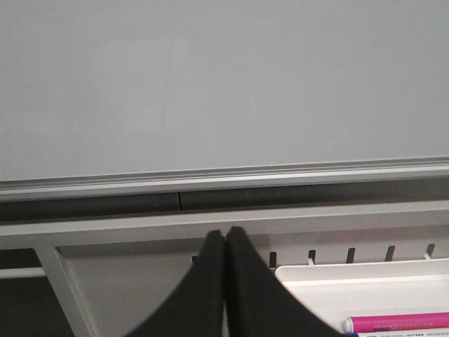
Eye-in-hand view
Along the viewing direction, how far away is the white tray at (365, 277) (metres)? Don't guess: give 'none' if it isn't shown.
~0.376 m
Locate a pink marker and estimate the distance from the camera (metres). Don't guess: give 'none' if it isn't shown.
(396, 324), 0.330 m
